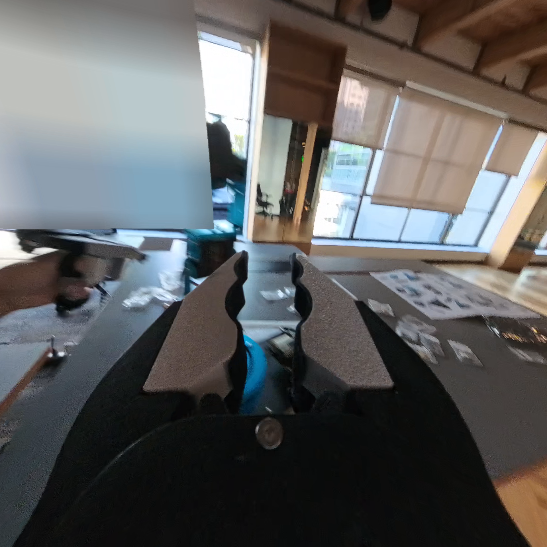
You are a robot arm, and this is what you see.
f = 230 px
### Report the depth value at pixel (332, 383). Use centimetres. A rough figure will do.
7 centimeters

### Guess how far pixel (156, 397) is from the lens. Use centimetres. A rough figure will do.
6 centimeters

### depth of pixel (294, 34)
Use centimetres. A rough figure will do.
259 centimeters

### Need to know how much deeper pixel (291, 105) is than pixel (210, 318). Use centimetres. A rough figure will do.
292 centimeters

